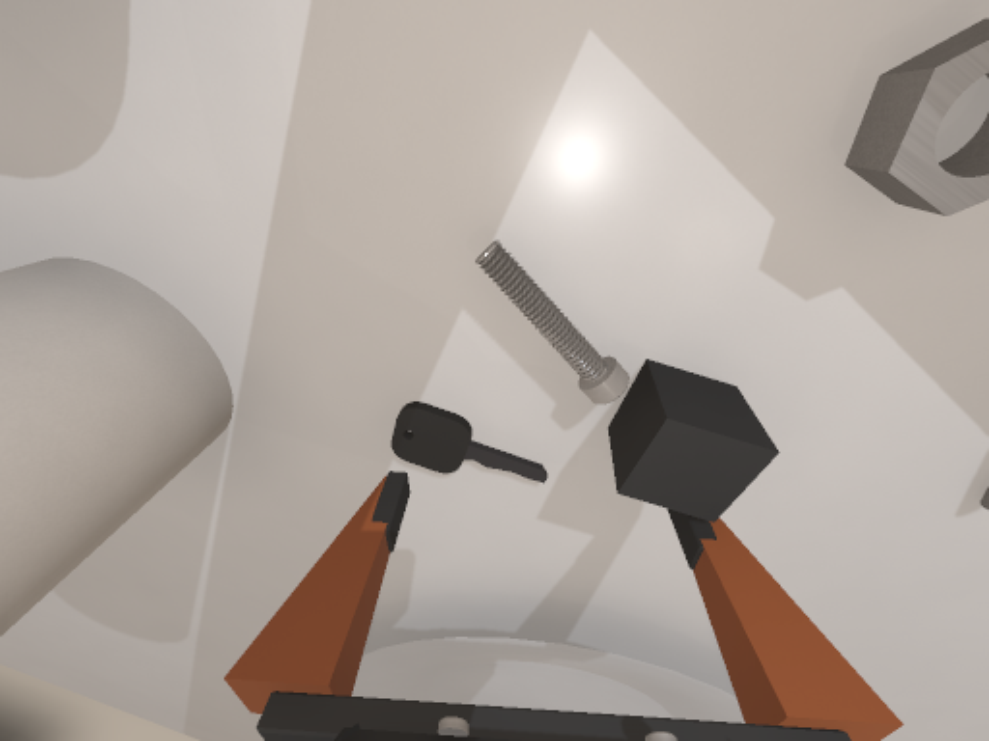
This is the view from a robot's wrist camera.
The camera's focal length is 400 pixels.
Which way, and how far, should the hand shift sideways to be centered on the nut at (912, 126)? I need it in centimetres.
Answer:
5.7 centimetres to the right.
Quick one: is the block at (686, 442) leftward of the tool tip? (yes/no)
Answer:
No.
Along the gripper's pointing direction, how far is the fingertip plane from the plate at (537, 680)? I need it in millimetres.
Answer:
About 11 millimetres.
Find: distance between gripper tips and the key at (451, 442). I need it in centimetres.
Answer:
About 3.3 centimetres.
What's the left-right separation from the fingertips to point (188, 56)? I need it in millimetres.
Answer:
83 millimetres to the left.
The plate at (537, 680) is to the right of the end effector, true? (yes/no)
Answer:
Yes.
